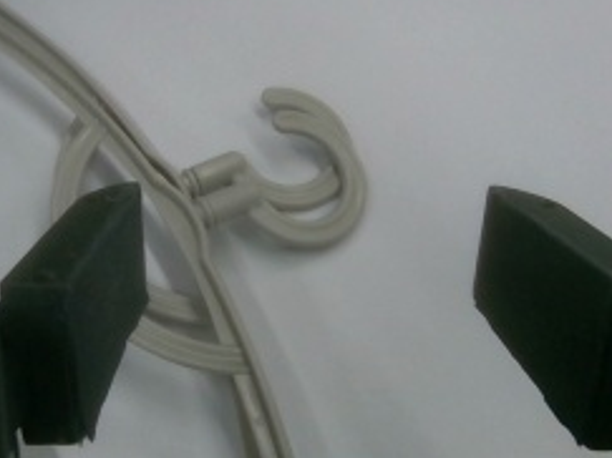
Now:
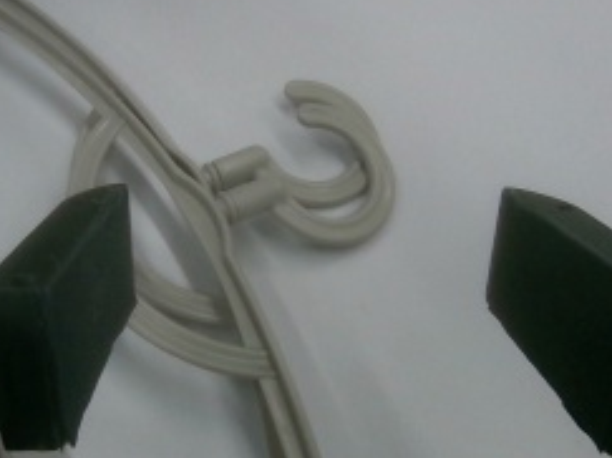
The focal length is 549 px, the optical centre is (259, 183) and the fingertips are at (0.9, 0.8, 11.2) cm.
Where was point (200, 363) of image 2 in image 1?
[178, 361]
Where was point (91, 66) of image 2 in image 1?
[74, 75]
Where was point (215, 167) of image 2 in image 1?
[193, 172]
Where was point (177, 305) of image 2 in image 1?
[157, 306]
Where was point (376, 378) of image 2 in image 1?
[347, 372]
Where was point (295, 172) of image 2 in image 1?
[271, 177]
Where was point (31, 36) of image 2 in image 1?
[15, 46]
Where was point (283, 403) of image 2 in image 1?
[256, 397]
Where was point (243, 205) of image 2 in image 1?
[219, 209]
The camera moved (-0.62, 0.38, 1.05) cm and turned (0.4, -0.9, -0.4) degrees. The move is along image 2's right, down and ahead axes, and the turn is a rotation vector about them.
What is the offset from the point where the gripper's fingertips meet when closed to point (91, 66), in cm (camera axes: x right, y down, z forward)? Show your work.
Match in image 1: (74, 75)
Lens distortion: small
Corrected for the turn = (74, 75) rotated by (-0.4, 0.9, 0.4) degrees = (85, 78)
Parallax in y = 78 - 66 = 12 px
Pixels from centre = 78 - 183 = -105 px
Depth = (focal length · move down - pixels from centre · move ahead) / parallax = (549 · 0.38 - (-105) · 1.05) / 12 = (208.62 - (-110.25)) / 12 = 318.87 / 12 = 26.6 cm
Right of the camera = (x - centre x) · depth / focal length = (91 - 259) · 26.6 / 549 = -8.1 cm
Down from the camera = (y - centre y) · depth / focal length = (66 - 183) · 26.6 / 549 = -5.7 cm
From the fingertips = (right, down, depth) - fingertips = (-8.1, -5.7, 26.6) - (0.9, 0.8, 11.2) = (-9.0, -6.5, 15.4) cm
Would closing now pinch that exact spot? no
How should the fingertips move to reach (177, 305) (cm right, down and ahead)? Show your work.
Match in image 1: (157, 306)
Lens distortion: small
Corrected for the turn = (157, 306) rotated by (-0.4, 0.9, 0.4) degrees = (165, 309)
Parallax in x = 165 - 177 = -12 px
Pixels from centre = 165 - 259 = -94 px
Depth = (focal length · move right - pixels from centre · move ahead) / parallax = (549 · (-0.62) - (-94) · 1.05) / (-12) = (-340.38 - (-98.7)) / (-12) = -241.68 / (-12) = 20.1 cm
Right of the camera = (x - centre x) · depth / focal length = (177 - 259) · 20.1 / 549 = -3.0 cm
Down from the camera = (y - centre y) · depth / focal length = (305 - 183) · 20.1 / 549 = 4.5 cm
From the fingertips = (right, down, depth) - fingertips = (-3.0, 4.5, 20.1) - (0.9, 0.8, 11.2) = (-3.9, 3.7, 8.9) cm
Would closing now pinch that exact spot? no
